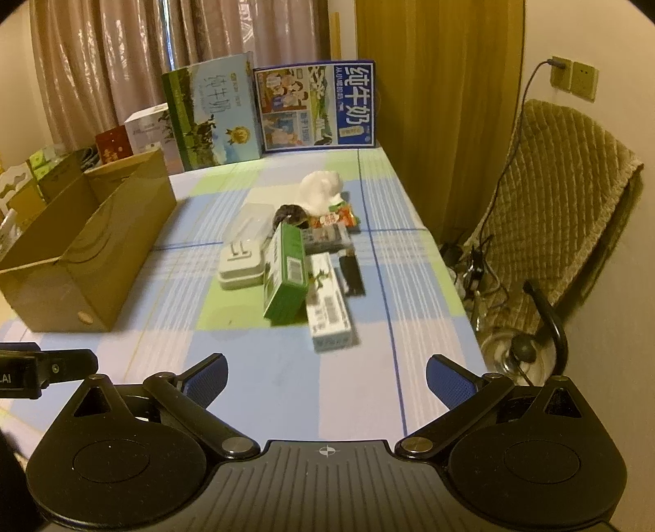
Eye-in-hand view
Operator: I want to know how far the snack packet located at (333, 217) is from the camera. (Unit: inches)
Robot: 17.8 inches
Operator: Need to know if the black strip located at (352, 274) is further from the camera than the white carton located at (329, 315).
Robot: Yes
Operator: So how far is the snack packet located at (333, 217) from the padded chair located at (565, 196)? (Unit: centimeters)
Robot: 55.6 centimeters
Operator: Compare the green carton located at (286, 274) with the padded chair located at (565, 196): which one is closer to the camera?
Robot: The green carton
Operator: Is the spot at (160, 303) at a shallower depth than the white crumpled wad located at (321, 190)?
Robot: Yes
